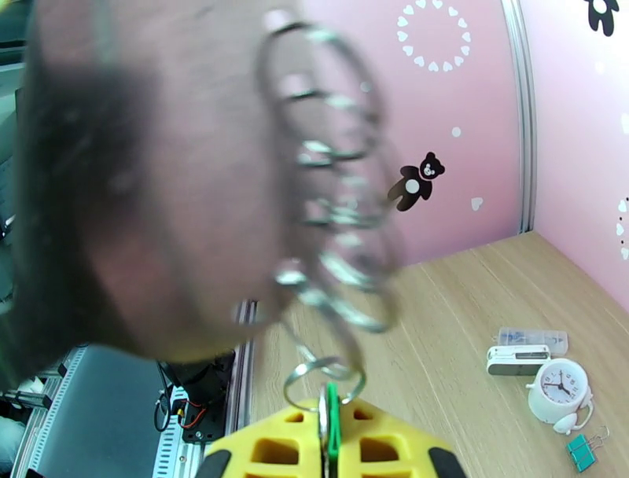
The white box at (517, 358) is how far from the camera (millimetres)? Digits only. 400
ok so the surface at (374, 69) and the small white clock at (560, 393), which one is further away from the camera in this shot surface at (374, 69)
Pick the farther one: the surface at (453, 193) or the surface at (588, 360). surface at (453, 193)
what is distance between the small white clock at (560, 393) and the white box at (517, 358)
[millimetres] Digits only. 96
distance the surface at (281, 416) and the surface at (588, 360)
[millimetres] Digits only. 532
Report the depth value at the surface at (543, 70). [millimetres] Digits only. 526
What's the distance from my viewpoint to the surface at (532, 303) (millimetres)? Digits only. 512
